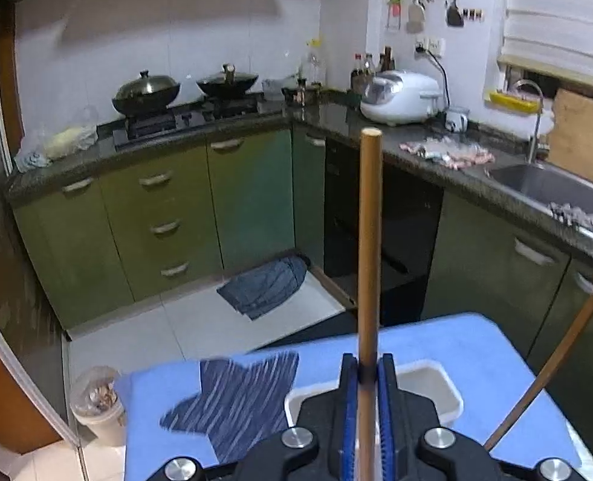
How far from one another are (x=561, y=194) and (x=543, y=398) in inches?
26.97

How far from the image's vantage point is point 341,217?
58.60 inches

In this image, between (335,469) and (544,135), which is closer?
(335,469)

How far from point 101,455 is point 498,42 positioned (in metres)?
2.192

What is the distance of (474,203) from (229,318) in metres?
1.199

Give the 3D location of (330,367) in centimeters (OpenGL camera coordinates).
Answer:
(4.5, -18.1, -50.6)

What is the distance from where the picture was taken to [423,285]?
1.146 m

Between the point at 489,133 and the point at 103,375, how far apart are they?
1.734 meters

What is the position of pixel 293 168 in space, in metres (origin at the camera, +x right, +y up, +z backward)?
(-0.020, 0.341, -1.734)

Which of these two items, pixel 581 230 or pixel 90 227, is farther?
pixel 90 227

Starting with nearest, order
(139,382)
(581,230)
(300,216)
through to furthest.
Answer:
1. (139,382)
2. (581,230)
3. (300,216)

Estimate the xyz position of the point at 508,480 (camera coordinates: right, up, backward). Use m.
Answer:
(0.044, -0.052, -0.058)

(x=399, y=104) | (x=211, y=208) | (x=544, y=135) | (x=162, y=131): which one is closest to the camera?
(x=544, y=135)

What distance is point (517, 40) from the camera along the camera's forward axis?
1139mm

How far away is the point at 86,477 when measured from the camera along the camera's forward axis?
959mm

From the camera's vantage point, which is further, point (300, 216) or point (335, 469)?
point (300, 216)

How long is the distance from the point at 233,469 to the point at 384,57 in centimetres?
184.7

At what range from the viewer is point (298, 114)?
1.601 m

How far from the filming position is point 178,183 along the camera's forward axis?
150.0cm

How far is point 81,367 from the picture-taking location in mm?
1405

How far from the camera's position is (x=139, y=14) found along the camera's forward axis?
4.936 ft

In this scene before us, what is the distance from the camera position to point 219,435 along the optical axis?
1.368ft

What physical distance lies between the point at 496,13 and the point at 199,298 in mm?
1860
